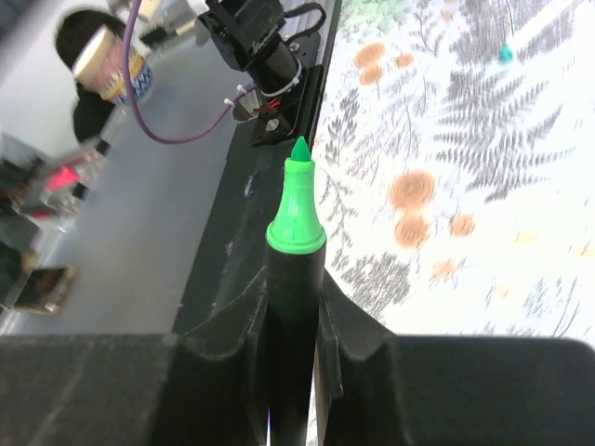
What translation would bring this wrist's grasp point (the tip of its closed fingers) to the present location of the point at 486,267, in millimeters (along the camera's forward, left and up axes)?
(106, -134, -9)

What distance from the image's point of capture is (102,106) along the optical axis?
1147 millimetres

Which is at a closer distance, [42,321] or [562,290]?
[562,290]

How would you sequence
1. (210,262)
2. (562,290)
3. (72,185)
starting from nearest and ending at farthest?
(562,290) → (210,262) → (72,185)

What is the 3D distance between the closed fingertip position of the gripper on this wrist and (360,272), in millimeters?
167

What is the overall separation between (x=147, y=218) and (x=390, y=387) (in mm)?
556

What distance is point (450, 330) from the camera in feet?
0.815

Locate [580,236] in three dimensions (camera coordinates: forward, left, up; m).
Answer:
(0.233, -0.183, -0.006)

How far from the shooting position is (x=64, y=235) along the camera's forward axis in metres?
0.675

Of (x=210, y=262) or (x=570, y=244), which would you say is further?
(x=210, y=262)

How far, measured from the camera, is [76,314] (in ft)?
1.701

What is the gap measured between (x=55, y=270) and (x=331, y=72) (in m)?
0.538

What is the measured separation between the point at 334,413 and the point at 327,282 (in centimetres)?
6.1

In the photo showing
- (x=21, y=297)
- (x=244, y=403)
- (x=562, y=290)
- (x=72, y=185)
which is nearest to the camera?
(x=244, y=403)

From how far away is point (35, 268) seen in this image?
64.9 centimetres

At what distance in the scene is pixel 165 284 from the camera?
0.441 m

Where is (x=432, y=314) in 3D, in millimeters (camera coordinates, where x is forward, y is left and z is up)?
(260, -96, -62)

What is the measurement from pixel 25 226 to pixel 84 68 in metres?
0.461

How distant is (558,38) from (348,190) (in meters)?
0.221

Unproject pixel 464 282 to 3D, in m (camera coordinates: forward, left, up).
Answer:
(0.258, -0.118, -0.040)

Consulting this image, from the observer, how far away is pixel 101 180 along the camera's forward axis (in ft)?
2.297

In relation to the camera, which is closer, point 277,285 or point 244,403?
point 244,403

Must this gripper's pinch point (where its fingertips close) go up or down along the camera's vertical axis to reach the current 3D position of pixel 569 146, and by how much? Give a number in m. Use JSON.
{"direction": "up", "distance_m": 0.078}

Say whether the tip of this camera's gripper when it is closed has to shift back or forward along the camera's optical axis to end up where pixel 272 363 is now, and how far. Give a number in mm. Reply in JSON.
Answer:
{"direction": "back", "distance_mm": 41}

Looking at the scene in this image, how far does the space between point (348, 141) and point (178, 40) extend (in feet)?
2.209

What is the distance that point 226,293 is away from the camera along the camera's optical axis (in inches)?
14.85

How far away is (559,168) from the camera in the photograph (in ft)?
0.855
